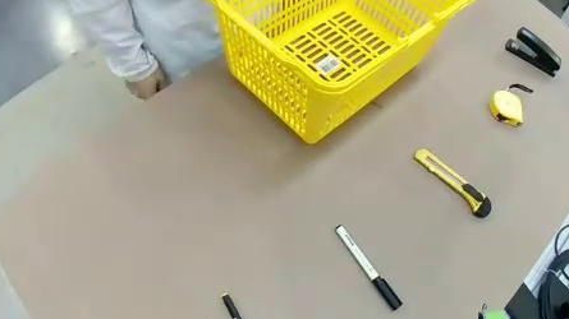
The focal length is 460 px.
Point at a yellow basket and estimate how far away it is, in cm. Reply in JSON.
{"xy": [335, 17], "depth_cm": 80.7}
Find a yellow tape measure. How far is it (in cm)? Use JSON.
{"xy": [508, 106], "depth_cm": 76.4}
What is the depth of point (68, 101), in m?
1.679
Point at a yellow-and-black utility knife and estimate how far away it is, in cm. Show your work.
Location: (453, 181)
Endpoints: (420, 150), (488, 213)
Size in the image = √((488 - 420)² + (213 - 150)²) = 93 px
Actual size ≈ 14.6 cm
Distance from the camera = focal length · actual size / size in the image = 460 · 14.6 / 93 = 72.2 cm
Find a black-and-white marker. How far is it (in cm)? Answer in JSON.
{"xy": [370, 268], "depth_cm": 61.4}
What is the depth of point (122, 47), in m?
0.790
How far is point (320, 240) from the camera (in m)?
0.628
